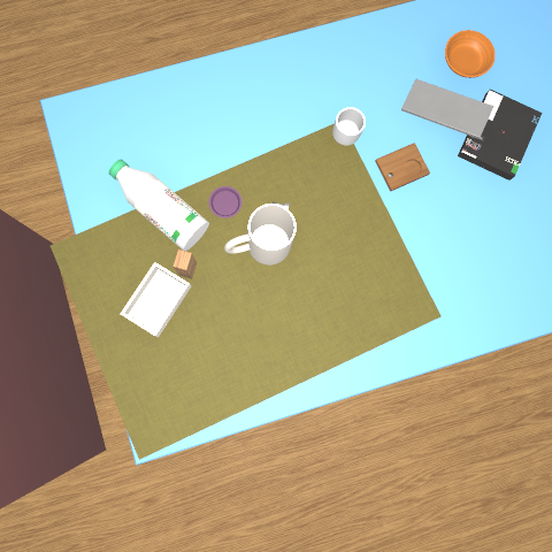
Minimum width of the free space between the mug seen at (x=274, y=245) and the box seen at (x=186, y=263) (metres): 0.045
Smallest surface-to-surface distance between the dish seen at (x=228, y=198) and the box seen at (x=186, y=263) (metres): 0.078
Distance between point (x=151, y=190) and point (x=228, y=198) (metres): 0.123
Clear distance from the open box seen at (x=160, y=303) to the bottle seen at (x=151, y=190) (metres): 0.037
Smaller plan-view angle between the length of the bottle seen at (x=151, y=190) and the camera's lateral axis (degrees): 41
